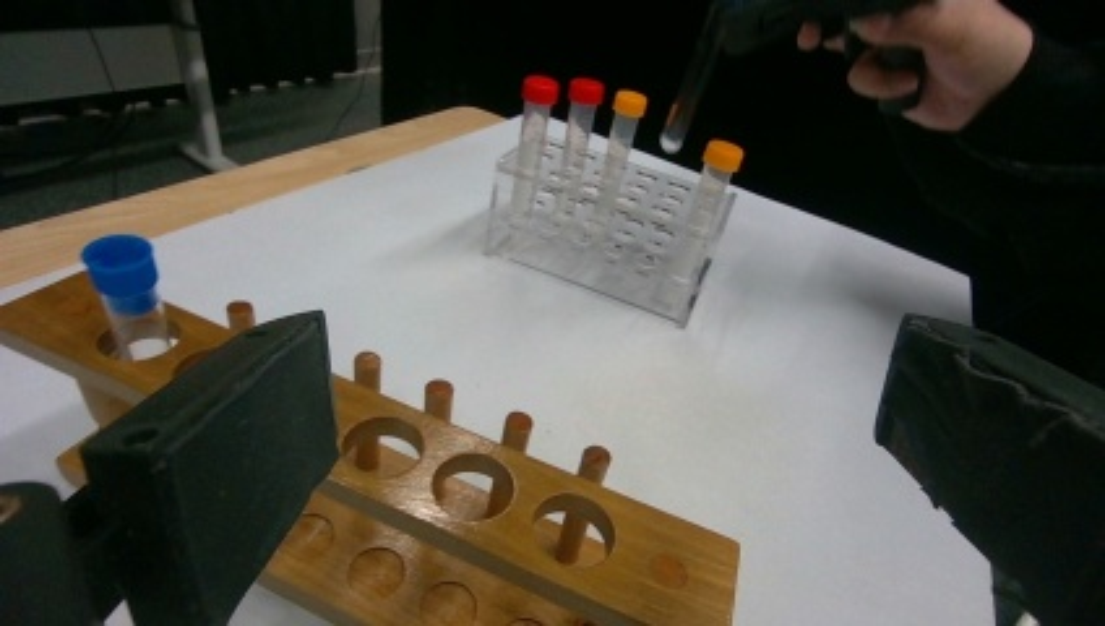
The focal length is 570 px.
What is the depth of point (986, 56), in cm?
31.1
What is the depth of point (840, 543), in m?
0.266
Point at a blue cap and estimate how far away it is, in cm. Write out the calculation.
Location: (115, 256)
Endpoints: (112, 234), (128, 298)
Span in the image = √((128 - 112)² + (298 - 234)²) = 66 px
Physical span ≈ 1.9 cm
Depth = focal length · physical span / span in the image = 570 · 1.9 / 66 = 16.4 cm
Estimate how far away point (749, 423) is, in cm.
32.1
